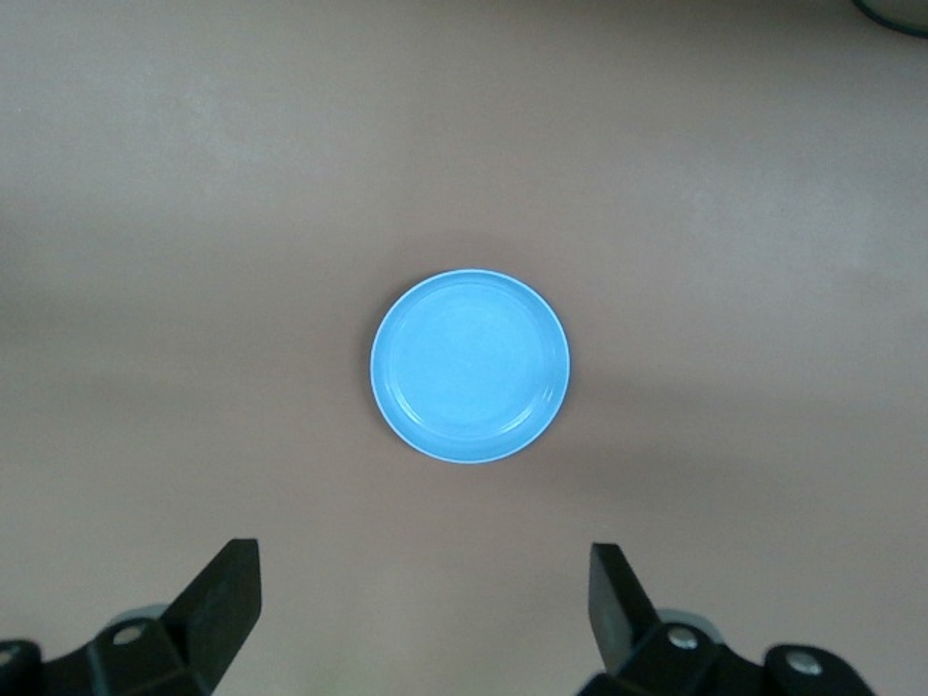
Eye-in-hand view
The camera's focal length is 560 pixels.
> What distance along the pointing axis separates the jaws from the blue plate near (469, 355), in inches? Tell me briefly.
16.1 inches in the pointing direction.
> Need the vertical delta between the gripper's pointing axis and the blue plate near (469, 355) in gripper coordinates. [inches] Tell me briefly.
It's 0.3 inches up.
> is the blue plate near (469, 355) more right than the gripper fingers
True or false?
true
